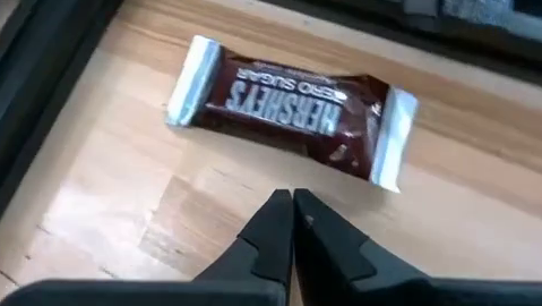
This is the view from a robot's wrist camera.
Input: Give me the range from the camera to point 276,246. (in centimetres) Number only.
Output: 7.1
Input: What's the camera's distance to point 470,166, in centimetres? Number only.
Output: 10.7
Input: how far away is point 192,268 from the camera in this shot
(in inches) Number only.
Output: 4.2
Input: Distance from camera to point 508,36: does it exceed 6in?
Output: no
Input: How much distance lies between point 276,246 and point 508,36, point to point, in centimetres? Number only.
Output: 9.1
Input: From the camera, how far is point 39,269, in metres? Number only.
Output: 0.113
